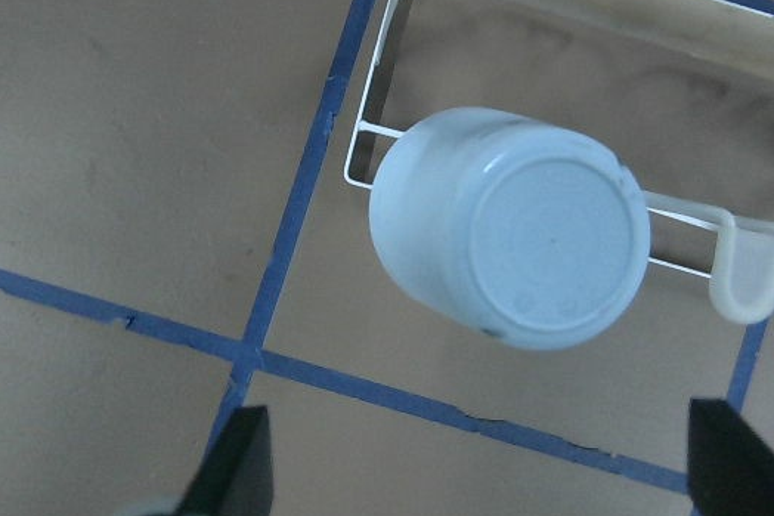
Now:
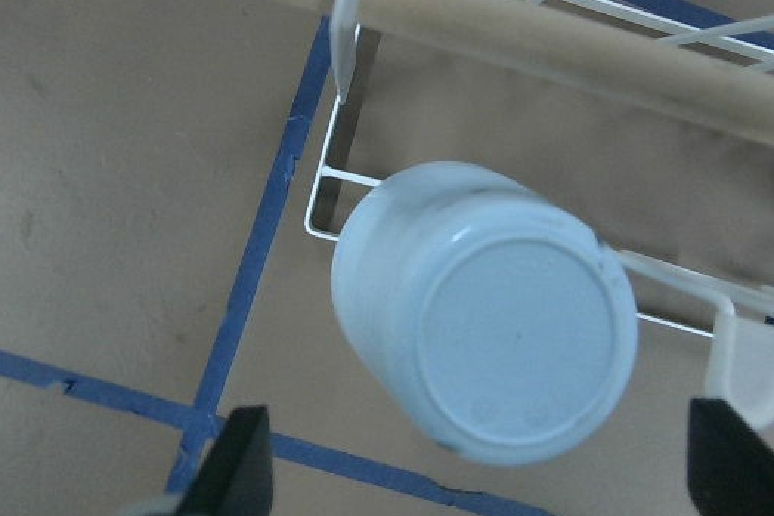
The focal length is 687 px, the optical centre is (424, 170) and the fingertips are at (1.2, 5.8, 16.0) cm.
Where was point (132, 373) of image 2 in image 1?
[186, 310]
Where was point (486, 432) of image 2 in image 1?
[526, 319]
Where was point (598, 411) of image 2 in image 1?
[618, 304]
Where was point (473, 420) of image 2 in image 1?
[515, 309]
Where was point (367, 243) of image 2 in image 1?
[414, 168]
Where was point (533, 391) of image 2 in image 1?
[565, 286]
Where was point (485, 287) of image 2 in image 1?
[525, 198]
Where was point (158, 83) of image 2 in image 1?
[209, 45]
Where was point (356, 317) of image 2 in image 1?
[404, 235]
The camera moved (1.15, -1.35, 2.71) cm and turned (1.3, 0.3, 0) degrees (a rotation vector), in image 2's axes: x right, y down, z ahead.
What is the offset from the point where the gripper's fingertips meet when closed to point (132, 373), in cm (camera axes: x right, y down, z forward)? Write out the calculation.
In image 1: (186, 310)
Lens distortion: small
With the camera's turn undone = (186, 310) rotated by (-1.3, -0.3, 0) degrees = (181, 327)
Parallax in x = 181 - 132 = 49 px
Pixels from centre = 181 - 424 = -243 px
Depth = (focal length * move right - pixels from centre * move ahead) / parallax = (687 * 1.15 - (-243) * 2.71) / 49 = (790.05 - (-658.53)) / 49 = 1448.58 / 49 = 29.6 cm
Right of the camera = (x - centre x) * depth / focal length = (132 - 424) * 29.6 / 687 = -12.6 cm
Down from the camera = (y - centre y) * depth / focal length = (373 - 170) * 29.6 / 687 = 8.7 cm
Offset = (right, down, depth) - fingertips = (-12.6, 8.7, 29.6) - (1.2, 5.8, 16.0) = (-13.8, 2.9, 13.6) cm
Is that point where the fingertips would close? no
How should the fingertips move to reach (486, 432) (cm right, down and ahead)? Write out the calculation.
In image 1: (526, 319)
Lens distortion: small
With the camera's turn undone = (526, 319) rotated by (-1.3, -0.3, 0) degrees = (523, 335)
Parallax in y = 335 - 432 = -97 px
Pixels from centre = 335 - 170 = 165 px
Depth = (focal length * move down - pixels from centre * move ahead) / parallax = (687 * (-1.35) - 165 * 2.71) / (-97) = (-927.45 - 447.15) / (-97) = -1374.6 / (-97) = 14.2 cm
Right of the camera = (x - centre x) * depth / focal length = (486 - 424) * 14.2 / 687 = 1.3 cm
Down from the camera = (y - centre y) * depth / focal length = (432 - 170) * 14.2 / 687 = 5.4 cm
Offset = (right, down, depth) - fingertips = (1.3, 5.4, 14.2) - (1.2, 5.8, 16.0) = (0.1, -0.4, -1.8) cm
Is that point where the fingertips would close? yes
